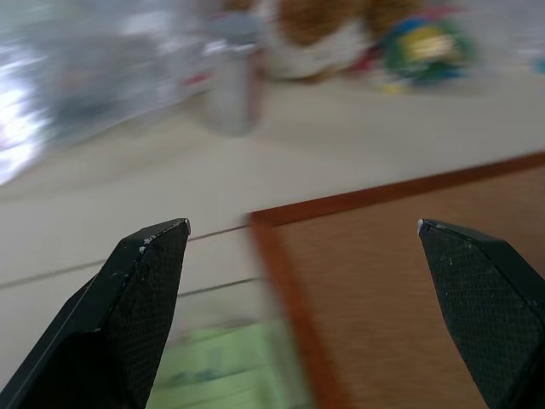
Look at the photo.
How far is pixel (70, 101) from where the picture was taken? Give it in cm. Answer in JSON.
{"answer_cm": 31.8}

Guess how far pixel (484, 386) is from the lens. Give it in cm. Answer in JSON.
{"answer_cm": 7.3}

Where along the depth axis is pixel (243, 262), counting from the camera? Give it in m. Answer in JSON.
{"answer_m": 0.259}

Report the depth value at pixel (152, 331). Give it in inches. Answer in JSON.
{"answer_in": 3.0}

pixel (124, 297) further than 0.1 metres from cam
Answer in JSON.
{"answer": false}

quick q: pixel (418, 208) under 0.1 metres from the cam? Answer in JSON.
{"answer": false}

